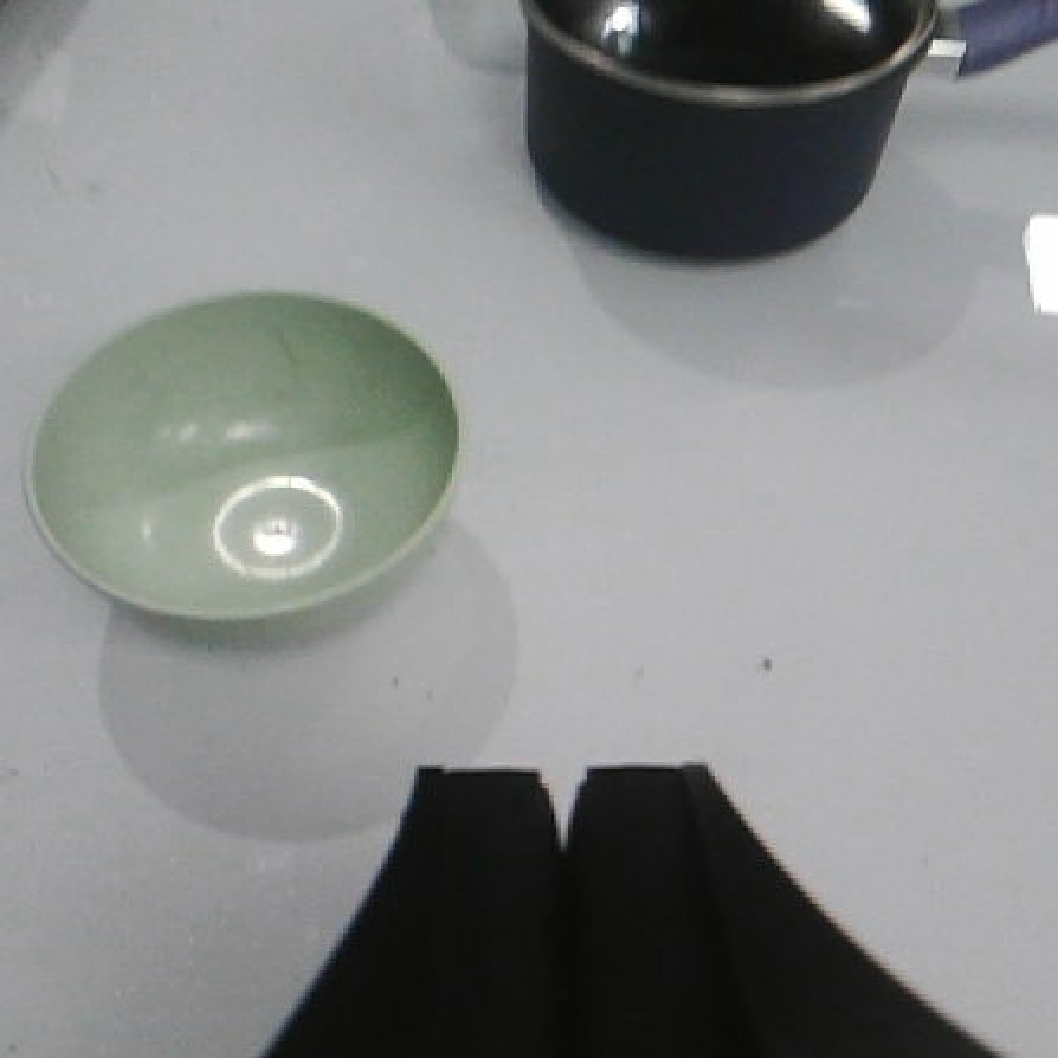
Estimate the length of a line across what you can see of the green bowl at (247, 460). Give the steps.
True size ≈ 13.4 cm
Opposite edges: (29, 456), (457, 456)
Apparent size = 457 - 29 = 428 px
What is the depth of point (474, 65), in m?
0.58
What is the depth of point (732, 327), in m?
0.48
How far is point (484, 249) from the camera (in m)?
0.50
